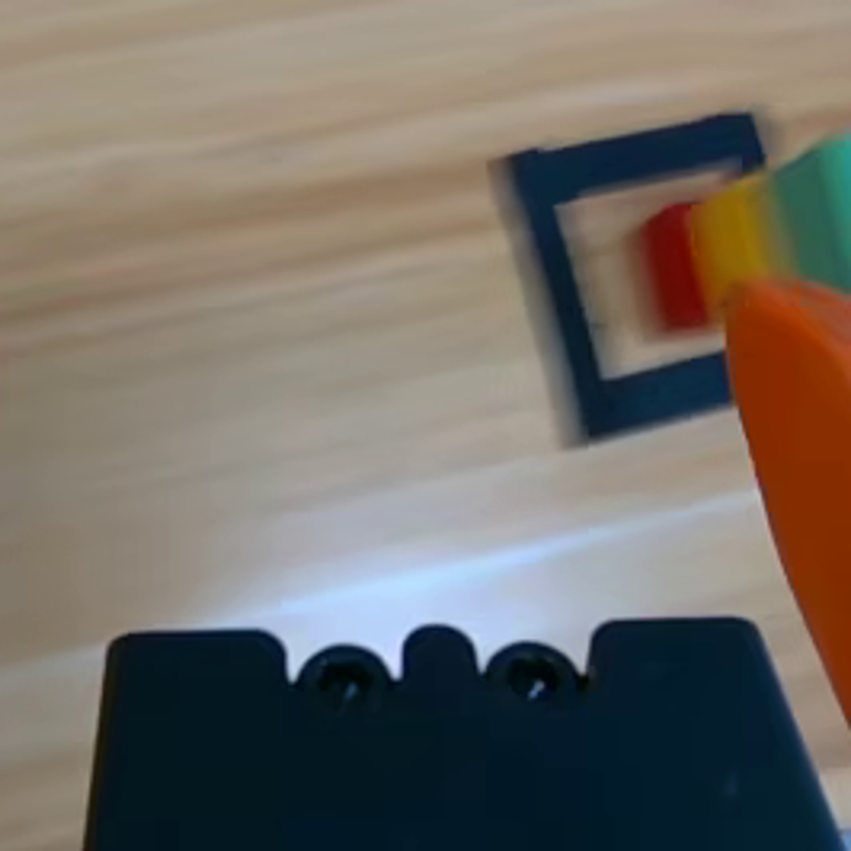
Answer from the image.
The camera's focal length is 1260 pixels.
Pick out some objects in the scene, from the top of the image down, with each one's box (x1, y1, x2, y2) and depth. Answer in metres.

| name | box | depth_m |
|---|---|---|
| yellow block | [691, 173, 784, 314] | 0.376 |
| red block | [637, 202, 710, 333] | 0.419 |

